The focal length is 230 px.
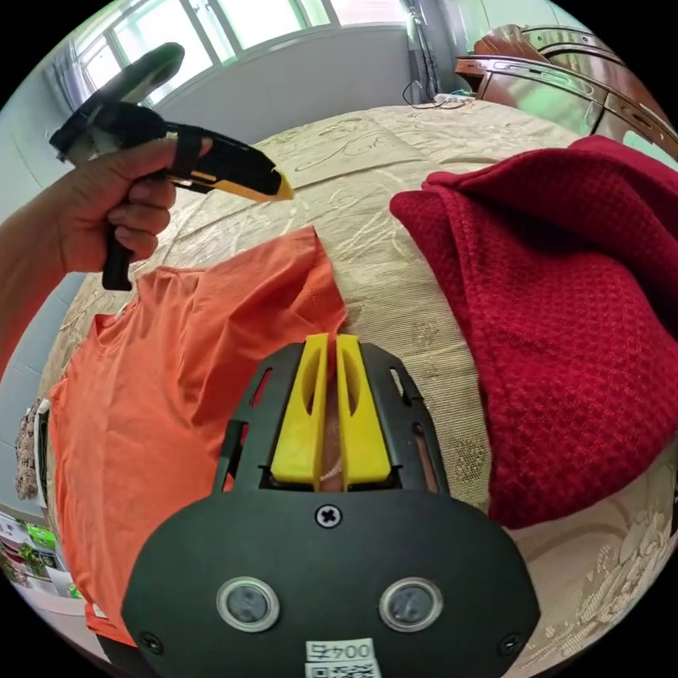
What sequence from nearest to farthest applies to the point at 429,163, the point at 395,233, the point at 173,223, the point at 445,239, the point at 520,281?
1. the point at 520,281
2. the point at 445,239
3. the point at 395,233
4. the point at 429,163
5. the point at 173,223

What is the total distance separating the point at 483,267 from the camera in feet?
0.52

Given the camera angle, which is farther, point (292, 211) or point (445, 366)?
point (292, 211)

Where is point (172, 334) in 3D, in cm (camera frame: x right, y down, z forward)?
(-23.8, -0.8, 27.3)

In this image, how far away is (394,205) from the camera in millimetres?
223

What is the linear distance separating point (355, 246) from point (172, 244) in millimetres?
479

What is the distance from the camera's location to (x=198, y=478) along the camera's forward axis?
171 millimetres

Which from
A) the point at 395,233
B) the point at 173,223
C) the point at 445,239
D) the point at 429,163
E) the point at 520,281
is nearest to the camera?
the point at 520,281

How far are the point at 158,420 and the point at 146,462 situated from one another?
2.26 inches

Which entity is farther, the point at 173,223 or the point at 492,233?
the point at 173,223

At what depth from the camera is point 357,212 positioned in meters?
0.29

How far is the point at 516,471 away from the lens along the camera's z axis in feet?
0.23

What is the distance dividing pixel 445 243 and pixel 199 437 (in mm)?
303

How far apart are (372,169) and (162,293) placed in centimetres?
43.9

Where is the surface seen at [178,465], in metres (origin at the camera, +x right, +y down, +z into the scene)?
(-0.172, 0.134, 0.183)

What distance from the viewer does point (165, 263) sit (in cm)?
39.8

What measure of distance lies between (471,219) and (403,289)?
0.308 ft

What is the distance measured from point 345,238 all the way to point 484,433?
25.5cm

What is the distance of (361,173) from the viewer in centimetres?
35.0

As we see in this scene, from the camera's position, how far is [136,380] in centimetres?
25.4

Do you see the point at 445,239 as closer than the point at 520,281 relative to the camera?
No

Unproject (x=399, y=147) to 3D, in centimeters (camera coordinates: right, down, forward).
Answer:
(14.0, -43.5, 39.8)

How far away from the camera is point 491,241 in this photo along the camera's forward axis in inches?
6.23
